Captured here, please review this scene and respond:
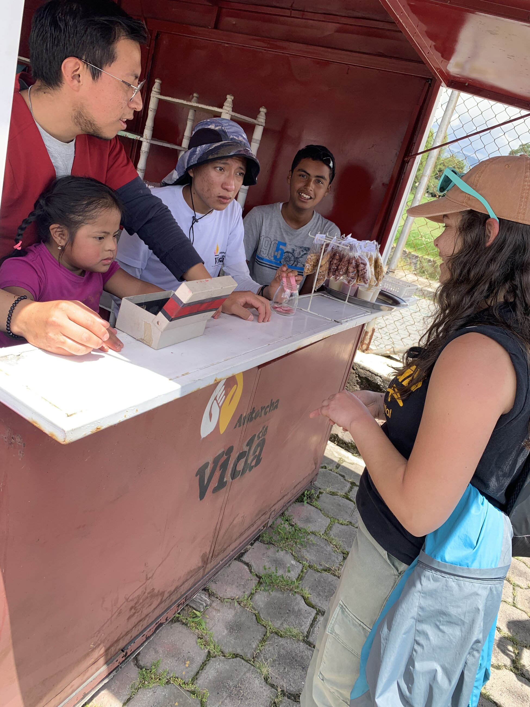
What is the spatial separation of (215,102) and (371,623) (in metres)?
3.91

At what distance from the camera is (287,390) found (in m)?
2.52

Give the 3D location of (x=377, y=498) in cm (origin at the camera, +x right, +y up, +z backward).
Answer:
(33, -43, -145)

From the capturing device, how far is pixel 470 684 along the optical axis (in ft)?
4.11

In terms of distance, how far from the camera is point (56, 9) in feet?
4.88

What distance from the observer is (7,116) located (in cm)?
84

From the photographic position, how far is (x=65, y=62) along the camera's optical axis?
4.86 feet

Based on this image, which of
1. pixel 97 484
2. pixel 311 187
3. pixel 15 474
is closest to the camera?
pixel 15 474

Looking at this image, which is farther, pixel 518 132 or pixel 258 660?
pixel 518 132

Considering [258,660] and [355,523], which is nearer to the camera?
[258,660]

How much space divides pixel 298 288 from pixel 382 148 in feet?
6.11

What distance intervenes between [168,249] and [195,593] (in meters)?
1.63

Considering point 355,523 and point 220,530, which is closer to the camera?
point 220,530

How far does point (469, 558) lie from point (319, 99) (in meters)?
3.41

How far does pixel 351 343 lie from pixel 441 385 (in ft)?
6.93

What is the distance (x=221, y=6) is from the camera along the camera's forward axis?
385cm

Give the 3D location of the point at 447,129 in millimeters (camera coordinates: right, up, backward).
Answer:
(1573, 1926, -4250)

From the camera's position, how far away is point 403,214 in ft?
15.0

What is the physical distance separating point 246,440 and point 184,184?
136 cm

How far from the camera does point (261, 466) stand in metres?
2.58

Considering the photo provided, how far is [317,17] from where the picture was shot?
138 inches

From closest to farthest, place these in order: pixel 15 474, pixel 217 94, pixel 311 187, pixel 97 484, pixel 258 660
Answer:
pixel 15 474
pixel 97 484
pixel 258 660
pixel 311 187
pixel 217 94

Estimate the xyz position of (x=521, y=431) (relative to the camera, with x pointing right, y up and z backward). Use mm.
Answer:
(594, -180, -1142)
